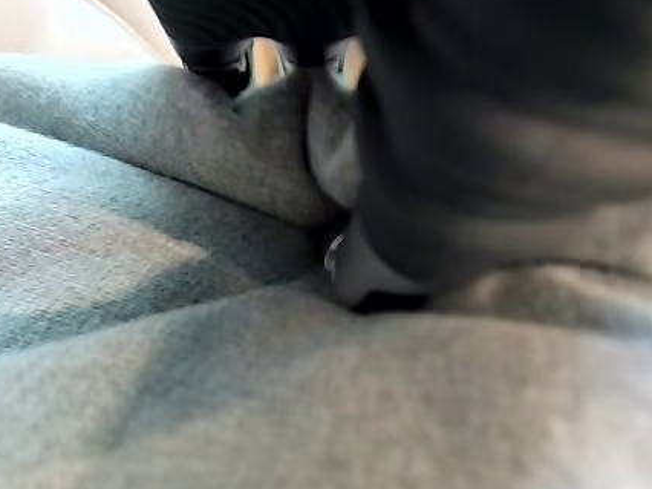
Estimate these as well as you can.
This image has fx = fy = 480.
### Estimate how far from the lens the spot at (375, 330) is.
About 92 millimeters

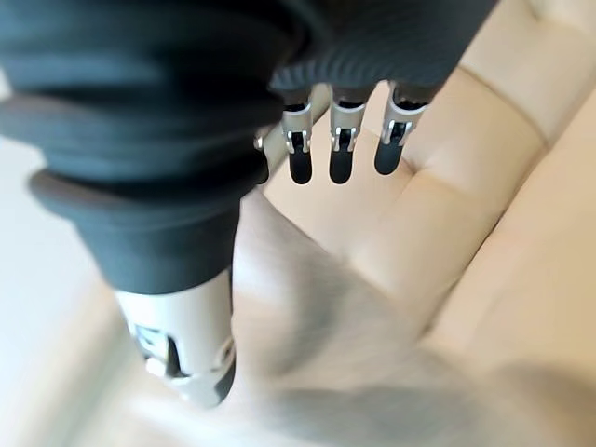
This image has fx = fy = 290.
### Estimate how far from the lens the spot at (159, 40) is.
About 45 millimeters

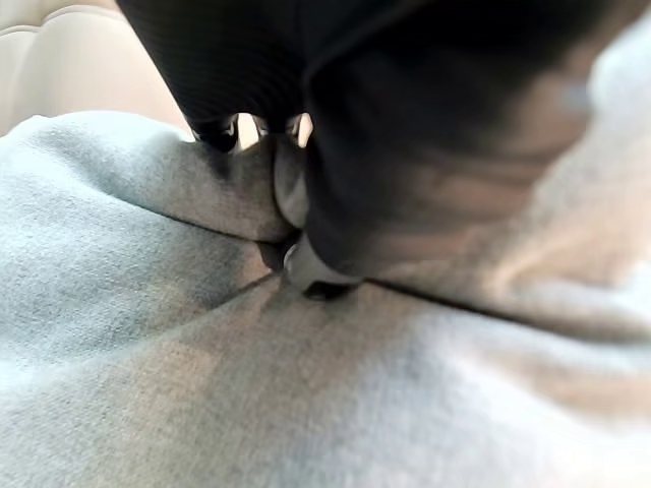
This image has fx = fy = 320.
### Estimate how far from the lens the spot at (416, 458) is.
About 76 millimeters

